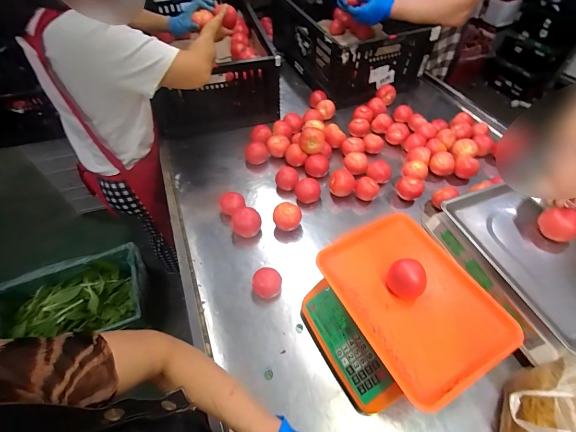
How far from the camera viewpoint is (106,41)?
655 millimetres

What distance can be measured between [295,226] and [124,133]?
0.551m

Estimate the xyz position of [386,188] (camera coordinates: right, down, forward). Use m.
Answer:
(0.278, -0.078, 0.839)

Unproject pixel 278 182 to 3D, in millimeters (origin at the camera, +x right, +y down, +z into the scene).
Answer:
(-26, -93, 826)

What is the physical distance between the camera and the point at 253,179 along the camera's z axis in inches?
34.45

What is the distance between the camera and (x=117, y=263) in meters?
1.445

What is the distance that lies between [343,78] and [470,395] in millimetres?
968

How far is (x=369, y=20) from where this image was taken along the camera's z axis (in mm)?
1054

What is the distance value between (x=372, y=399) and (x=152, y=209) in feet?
2.890

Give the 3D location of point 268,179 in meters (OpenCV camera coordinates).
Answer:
(-0.058, -0.109, 0.879)

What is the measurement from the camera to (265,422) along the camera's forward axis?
1.342ft

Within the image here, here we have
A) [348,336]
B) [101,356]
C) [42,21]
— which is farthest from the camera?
[42,21]

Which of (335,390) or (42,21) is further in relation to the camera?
(42,21)

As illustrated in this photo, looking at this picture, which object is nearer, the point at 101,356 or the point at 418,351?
the point at 101,356

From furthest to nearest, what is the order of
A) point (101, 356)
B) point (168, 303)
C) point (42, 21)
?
1. point (168, 303)
2. point (42, 21)
3. point (101, 356)

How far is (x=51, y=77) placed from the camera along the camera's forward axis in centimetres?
71.1

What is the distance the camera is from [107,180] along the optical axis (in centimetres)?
92.3

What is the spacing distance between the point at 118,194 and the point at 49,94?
31.7 cm

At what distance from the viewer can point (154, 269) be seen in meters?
1.555

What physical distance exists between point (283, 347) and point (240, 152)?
0.608m

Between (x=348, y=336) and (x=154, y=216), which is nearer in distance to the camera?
(x=348, y=336)

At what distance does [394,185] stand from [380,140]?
5.99 inches

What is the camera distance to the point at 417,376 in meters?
0.444
